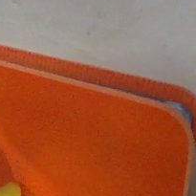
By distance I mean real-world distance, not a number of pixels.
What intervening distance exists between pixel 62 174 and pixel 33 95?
0.070ft

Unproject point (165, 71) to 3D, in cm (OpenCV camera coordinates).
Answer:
(1.6, -0.6, 8.9)

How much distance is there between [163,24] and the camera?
8.7cm

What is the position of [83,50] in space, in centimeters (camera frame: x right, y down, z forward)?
(-0.4, -1.2, 9.8)

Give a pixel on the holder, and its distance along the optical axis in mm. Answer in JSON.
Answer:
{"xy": [82, 152], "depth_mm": 90}

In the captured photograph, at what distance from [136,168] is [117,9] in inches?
1.50

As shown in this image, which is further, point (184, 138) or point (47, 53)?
point (47, 53)

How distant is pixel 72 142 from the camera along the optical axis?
0.299 feet

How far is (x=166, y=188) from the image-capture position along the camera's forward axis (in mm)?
83

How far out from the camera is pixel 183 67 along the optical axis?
87 mm

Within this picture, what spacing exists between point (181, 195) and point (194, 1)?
43mm

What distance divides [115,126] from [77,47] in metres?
0.03

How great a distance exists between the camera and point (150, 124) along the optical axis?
8.1 cm

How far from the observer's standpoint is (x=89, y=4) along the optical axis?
9.4 cm

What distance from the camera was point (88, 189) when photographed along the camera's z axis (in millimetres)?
93

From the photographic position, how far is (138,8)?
89 millimetres

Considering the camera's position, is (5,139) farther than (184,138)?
Yes
